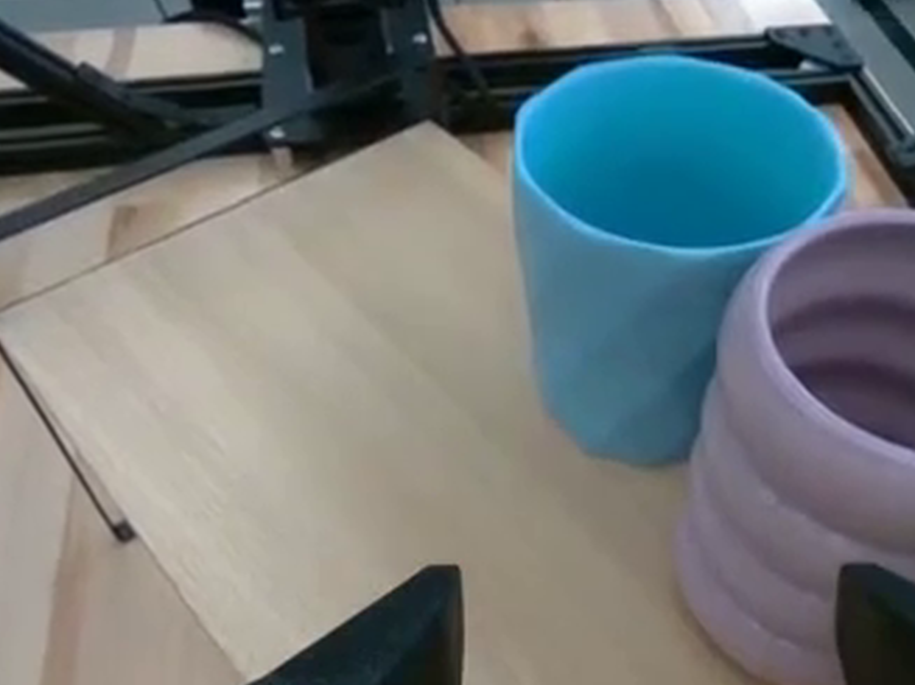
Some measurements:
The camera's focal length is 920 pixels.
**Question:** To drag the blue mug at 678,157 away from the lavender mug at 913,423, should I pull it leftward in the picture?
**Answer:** yes

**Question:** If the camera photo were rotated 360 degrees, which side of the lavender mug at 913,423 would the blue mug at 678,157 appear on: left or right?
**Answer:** left

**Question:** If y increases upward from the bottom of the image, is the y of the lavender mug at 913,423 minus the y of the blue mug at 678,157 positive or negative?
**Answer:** negative

